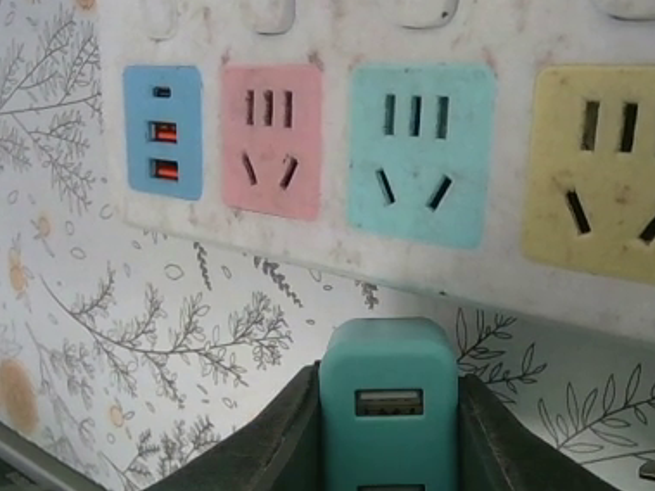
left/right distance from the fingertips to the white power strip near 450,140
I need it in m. 0.011 m right, approximately.
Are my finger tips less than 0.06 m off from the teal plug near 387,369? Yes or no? yes
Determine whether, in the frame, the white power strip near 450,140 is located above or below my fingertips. In the frame, the white power strip near 450,140 is above the fingertips.
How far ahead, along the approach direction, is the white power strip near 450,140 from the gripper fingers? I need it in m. That'd be 0.024 m.
